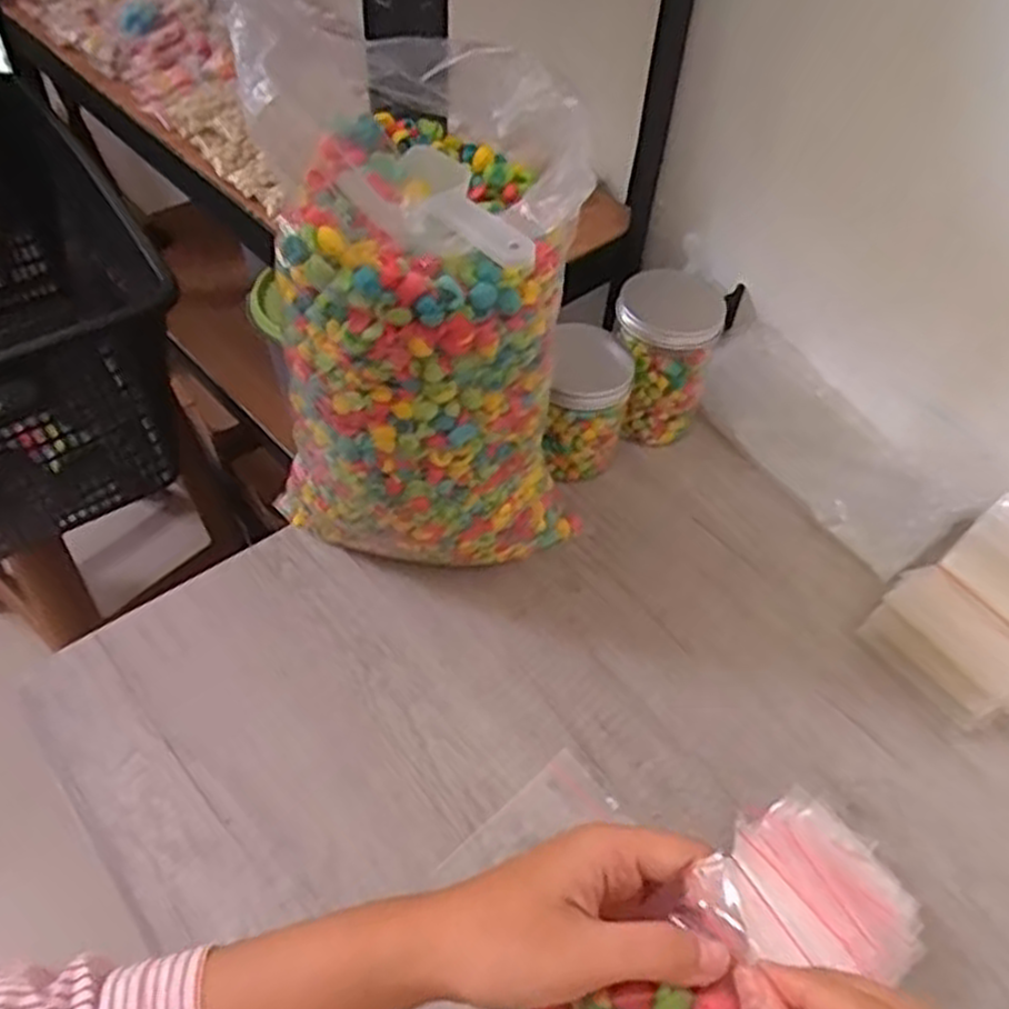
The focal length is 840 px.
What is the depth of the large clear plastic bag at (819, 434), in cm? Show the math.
Opposite edges: (712, 352), (930, 547)
True span ≈ 26.3 cm
Span in pixels = √((930 − 712)² + (547 − 352)²) = 292 px
Distance from the camera = focal length × true span / span in pixels = 840 × 26.3 / 292 = 75.7 cm
